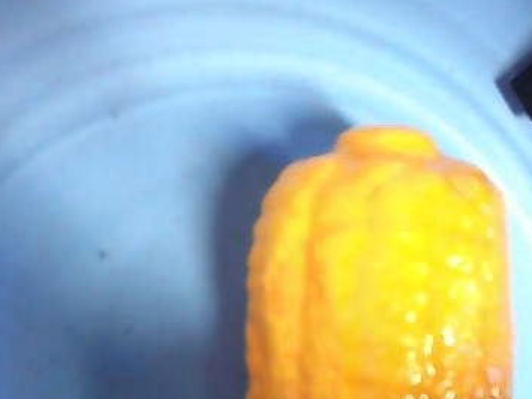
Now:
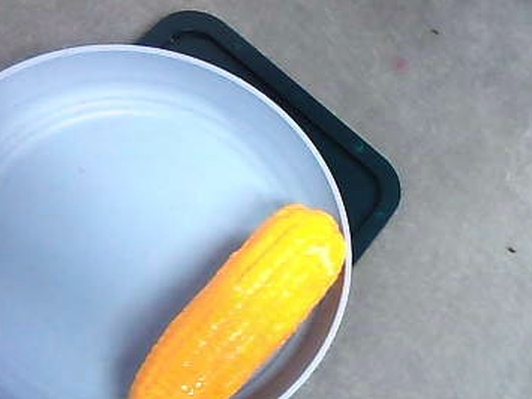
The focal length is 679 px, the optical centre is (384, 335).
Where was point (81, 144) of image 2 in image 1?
out of view
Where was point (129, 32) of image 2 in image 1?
out of view
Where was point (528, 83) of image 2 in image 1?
out of view
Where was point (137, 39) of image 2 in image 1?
out of view
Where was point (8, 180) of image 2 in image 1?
out of view
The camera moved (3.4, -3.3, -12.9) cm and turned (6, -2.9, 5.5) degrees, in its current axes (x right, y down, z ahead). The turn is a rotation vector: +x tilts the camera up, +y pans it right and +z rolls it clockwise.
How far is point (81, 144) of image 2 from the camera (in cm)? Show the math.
In image 1: out of view, so can't triangulate
Depth by eye ≈ 34.9 cm
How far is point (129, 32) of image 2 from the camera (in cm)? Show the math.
In image 1: out of view, so can't triangulate
Depth by eye ≈ 38.0 cm
